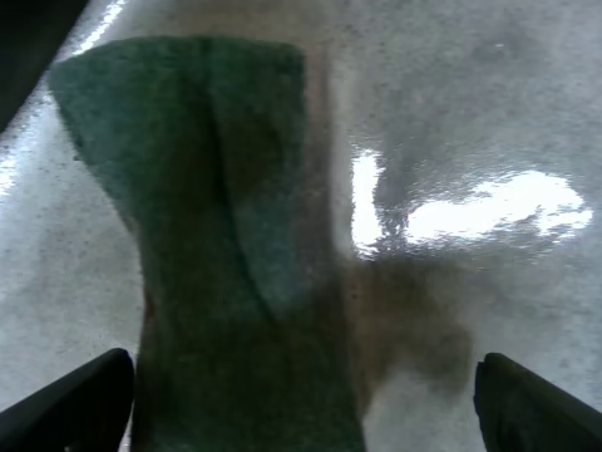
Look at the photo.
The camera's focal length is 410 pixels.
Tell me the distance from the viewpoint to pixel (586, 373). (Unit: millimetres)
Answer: 100mm
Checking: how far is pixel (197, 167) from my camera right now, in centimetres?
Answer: 8.3cm
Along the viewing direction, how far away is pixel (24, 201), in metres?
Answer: 0.102m
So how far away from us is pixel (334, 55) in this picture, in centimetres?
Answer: 9.0cm
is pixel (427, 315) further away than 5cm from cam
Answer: yes
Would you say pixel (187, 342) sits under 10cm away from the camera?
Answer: yes
